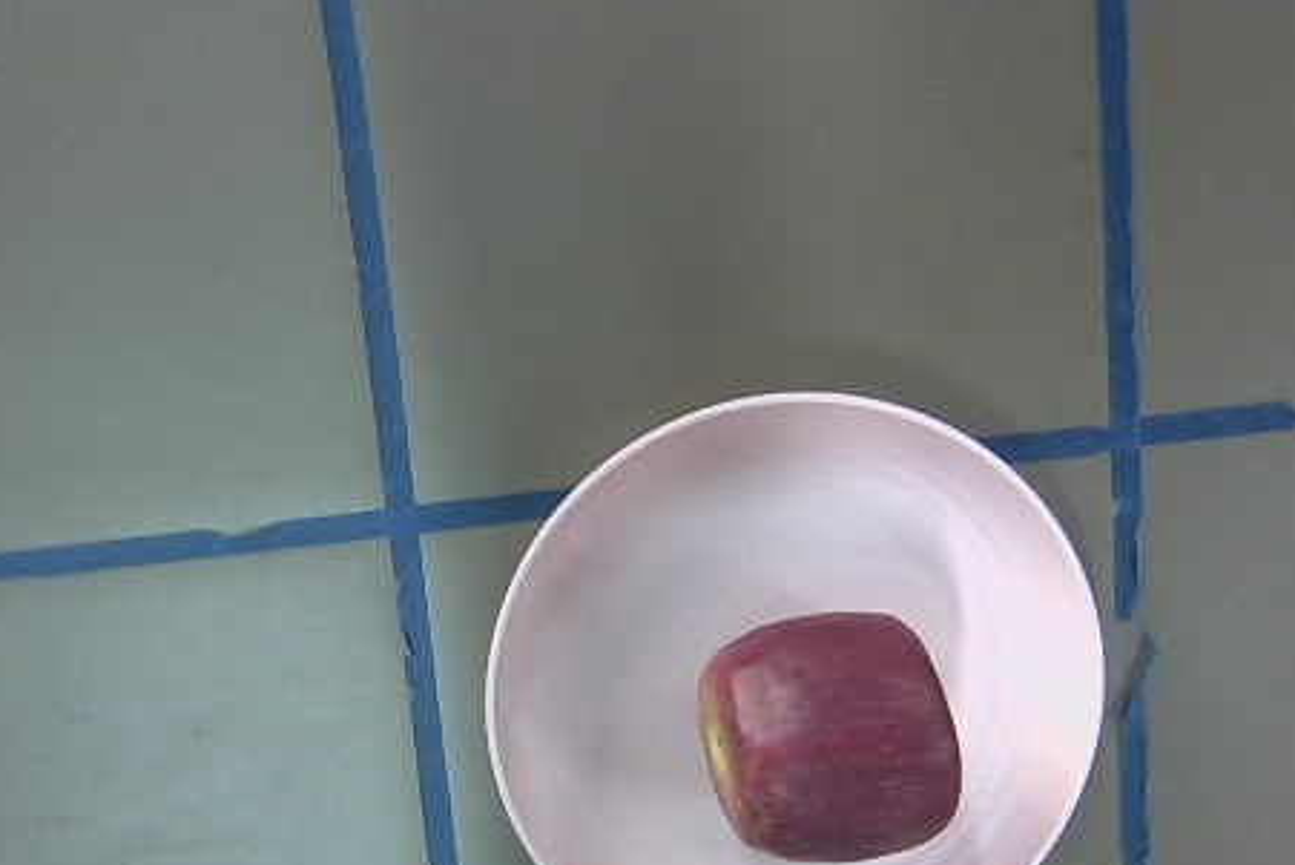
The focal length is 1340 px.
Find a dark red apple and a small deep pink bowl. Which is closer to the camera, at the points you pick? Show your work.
Dark red apple: pixel (822, 708), depth ~ 38.0 cm
Small deep pink bowl: pixel (779, 507), depth ~ 43.7 cm
Depths: 38.0 < 43.7
Answer: dark red apple
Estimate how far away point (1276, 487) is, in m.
0.444
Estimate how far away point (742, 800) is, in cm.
39.0
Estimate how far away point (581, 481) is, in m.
0.444
